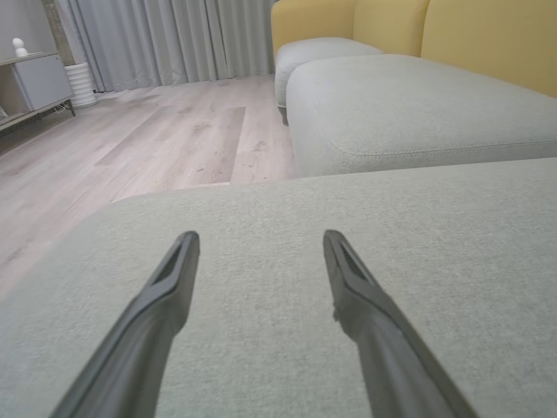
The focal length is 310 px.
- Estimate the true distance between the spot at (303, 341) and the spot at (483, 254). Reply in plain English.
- In the real scene, the spot at (303, 341) and the spot at (483, 254) are separated by 15.4 centimeters, point to point.
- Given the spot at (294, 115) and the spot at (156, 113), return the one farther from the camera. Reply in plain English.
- Measured from the camera, the farther of the spot at (294, 115) and the spot at (156, 113) is the spot at (156, 113).
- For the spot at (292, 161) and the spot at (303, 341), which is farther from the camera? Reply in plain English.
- Of the two, the spot at (292, 161) and the spot at (303, 341), the farther is the spot at (292, 161).
